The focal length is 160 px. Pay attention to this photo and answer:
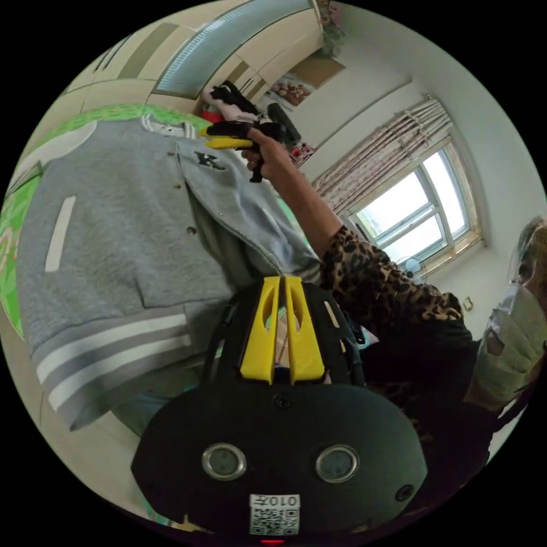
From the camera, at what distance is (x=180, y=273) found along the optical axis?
18.2cm

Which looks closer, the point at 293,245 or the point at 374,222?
the point at 293,245

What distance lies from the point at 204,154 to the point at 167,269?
0.425 m

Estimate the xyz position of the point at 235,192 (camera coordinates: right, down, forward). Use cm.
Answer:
(-9.6, -20.6, 34.5)

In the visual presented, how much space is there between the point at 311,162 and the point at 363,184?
77.4 centimetres

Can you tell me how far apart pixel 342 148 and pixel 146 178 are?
2.376 meters

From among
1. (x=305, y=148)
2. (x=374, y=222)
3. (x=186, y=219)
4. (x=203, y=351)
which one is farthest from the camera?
(x=374, y=222)

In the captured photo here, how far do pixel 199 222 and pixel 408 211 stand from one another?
3382 millimetres

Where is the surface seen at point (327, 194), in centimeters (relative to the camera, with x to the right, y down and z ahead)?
(68.4, -110.3, 186.4)

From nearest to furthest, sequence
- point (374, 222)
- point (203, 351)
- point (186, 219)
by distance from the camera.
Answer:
point (203, 351)
point (186, 219)
point (374, 222)

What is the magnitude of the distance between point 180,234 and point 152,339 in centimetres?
15.5

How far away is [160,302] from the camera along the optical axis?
0.484 feet

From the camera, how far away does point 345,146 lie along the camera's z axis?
5.140 ft

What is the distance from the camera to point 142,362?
117 mm

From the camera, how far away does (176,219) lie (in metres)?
0.230

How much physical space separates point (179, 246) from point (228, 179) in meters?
0.282

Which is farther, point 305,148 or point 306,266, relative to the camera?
point 305,148

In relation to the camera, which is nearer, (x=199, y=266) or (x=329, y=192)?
(x=199, y=266)

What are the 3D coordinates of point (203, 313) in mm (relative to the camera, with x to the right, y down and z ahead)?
(-89, 43, 183)

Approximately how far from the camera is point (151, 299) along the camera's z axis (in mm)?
141

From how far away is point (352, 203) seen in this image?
1928mm

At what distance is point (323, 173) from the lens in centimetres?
187.7

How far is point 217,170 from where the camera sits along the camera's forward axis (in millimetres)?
377
